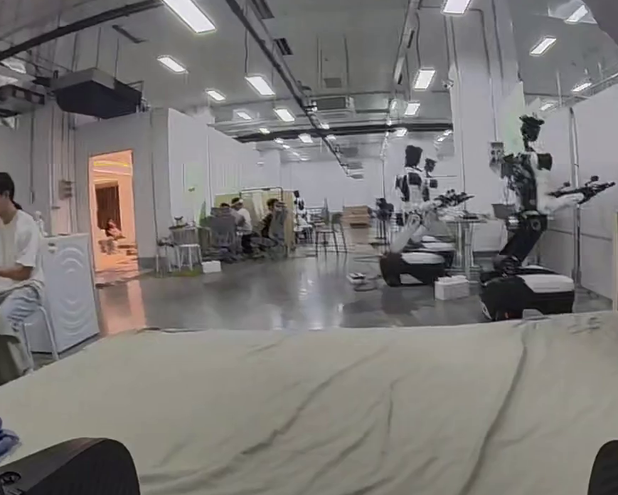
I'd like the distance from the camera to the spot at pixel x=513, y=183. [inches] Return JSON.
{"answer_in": 108.0}
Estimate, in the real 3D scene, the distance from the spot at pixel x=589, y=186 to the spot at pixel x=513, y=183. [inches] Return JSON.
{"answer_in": 23.1}
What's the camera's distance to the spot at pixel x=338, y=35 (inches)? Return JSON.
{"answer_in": 327.6}
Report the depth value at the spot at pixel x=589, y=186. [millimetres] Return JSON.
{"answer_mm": 2341}
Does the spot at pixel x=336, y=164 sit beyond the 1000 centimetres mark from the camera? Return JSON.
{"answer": false}
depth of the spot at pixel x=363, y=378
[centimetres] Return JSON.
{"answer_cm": 96.0}
